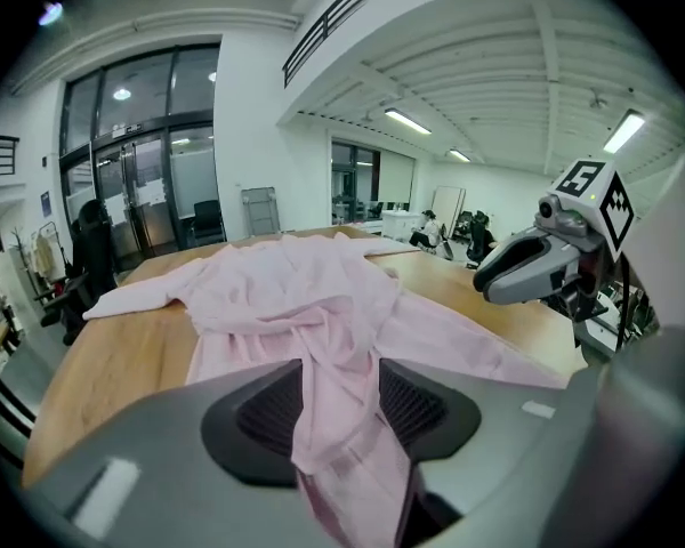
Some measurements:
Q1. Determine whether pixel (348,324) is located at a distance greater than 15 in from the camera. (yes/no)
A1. No

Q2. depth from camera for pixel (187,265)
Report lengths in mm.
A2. Approximately 371 mm

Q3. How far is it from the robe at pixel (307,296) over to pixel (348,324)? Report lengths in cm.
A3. Approximately 9.6 cm

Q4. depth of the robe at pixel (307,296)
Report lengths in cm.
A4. Approximately 29.1 cm

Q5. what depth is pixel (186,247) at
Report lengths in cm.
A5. Approximately 278.9 cm

